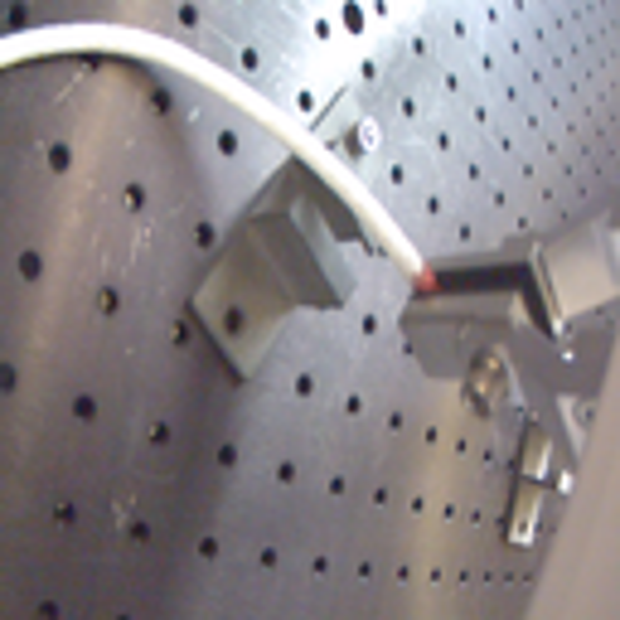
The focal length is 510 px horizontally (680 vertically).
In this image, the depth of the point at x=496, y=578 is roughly 26 centimetres.
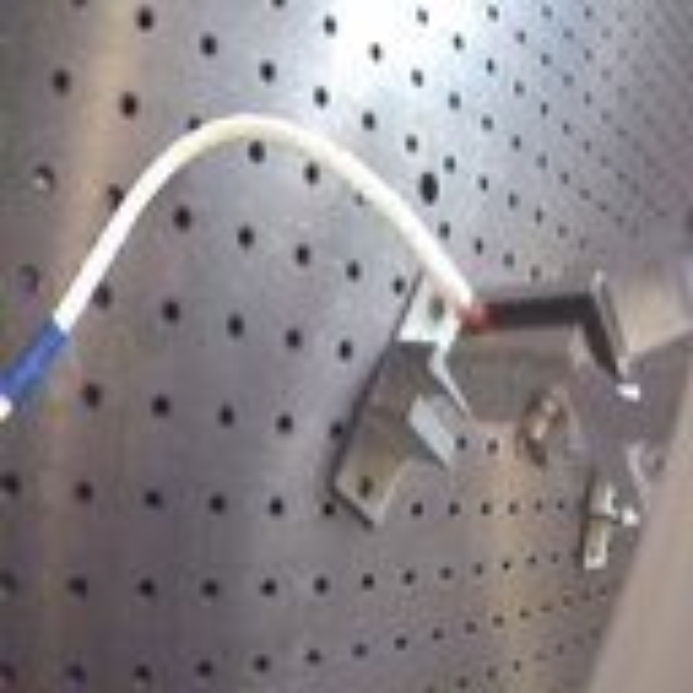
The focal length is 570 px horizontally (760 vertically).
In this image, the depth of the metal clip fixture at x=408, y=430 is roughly 22 centimetres.
